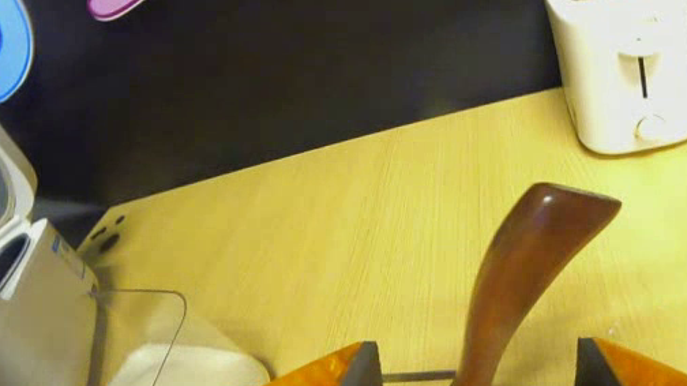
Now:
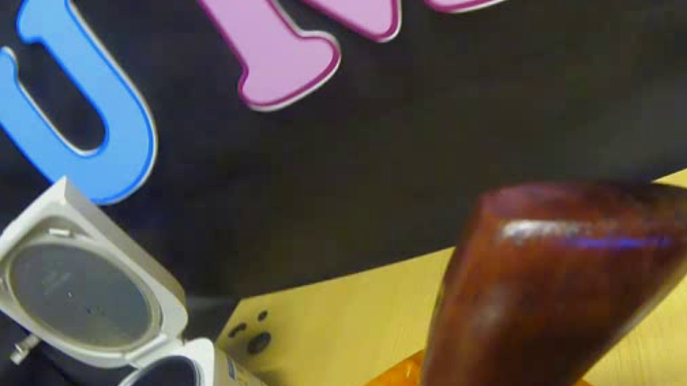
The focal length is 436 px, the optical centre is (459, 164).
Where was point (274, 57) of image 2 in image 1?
out of view
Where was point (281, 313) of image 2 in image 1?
[132, 217]
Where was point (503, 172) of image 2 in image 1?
[309, 88]
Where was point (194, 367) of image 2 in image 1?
[27, 240]
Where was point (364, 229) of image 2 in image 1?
[189, 138]
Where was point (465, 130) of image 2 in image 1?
[258, 47]
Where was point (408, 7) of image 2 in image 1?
out of view
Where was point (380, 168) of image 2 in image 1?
[194, 79]
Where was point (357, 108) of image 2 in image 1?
[172, 24]
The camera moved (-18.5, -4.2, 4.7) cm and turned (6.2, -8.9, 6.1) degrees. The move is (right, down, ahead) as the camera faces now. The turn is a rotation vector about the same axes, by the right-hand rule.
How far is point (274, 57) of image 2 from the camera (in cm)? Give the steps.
Match in image 1: out of view, so can't triangulate
Depth ≈ 37.6 cm
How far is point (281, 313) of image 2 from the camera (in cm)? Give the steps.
Match in image 1: (132, 217)
Lens distortion: too large to triangulate
Depth ≈ 69.1 cm
